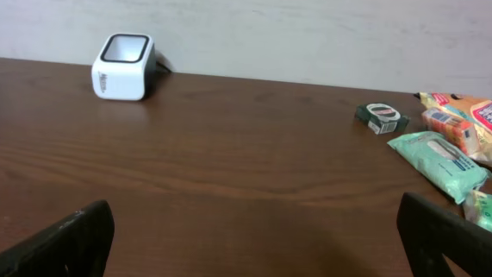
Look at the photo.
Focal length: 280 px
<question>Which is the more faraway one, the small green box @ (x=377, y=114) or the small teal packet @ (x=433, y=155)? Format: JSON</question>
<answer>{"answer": "small green box"}</answer>
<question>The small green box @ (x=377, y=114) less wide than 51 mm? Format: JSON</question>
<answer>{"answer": false}</answer>
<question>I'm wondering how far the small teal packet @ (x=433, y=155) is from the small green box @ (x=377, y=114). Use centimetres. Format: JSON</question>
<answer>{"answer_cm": 11.6}</answer>
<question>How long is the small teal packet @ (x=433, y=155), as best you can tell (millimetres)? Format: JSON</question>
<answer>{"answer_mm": 109}</answer>
